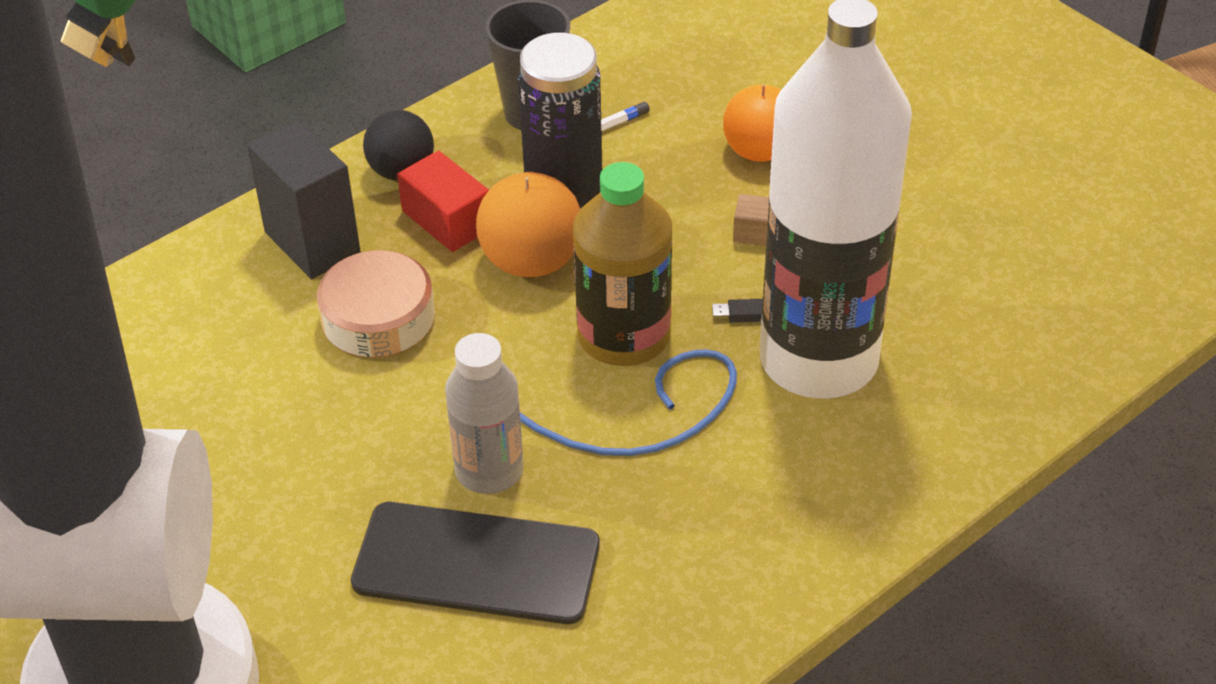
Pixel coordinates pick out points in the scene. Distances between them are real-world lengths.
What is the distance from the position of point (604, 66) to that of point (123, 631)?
728mm

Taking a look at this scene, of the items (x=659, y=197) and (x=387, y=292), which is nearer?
(x=387, y=292)

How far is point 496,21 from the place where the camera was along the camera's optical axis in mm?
1539

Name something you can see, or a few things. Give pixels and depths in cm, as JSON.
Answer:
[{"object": "block", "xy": [750, 220], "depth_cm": 146.0}, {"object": "phone", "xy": [477, 562], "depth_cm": 126.4}]

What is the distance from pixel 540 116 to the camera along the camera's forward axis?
1425mm

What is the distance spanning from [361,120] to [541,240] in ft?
4.514

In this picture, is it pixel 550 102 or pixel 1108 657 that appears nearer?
pixel 550 102

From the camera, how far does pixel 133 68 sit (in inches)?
110.88

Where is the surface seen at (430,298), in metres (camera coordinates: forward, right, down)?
(1.402, -0.131, -0.032)

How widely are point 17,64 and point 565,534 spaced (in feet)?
1.802

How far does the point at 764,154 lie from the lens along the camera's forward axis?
151.8cm

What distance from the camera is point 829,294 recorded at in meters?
1.291

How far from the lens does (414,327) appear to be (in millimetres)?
1394

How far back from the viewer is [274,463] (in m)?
1.336

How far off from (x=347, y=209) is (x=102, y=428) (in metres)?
0.472

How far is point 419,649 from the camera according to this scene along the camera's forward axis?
1227mm

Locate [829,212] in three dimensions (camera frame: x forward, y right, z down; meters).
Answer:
(1.237, 0.144, -0.084)

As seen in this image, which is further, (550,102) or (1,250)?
(550,102)
